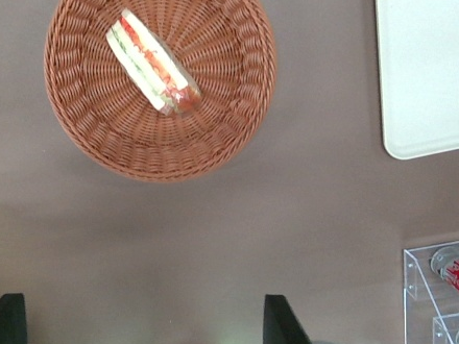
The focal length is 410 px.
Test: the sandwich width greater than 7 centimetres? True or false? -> false
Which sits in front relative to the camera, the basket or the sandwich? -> the sandwich
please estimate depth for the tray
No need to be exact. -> 56 centimetres
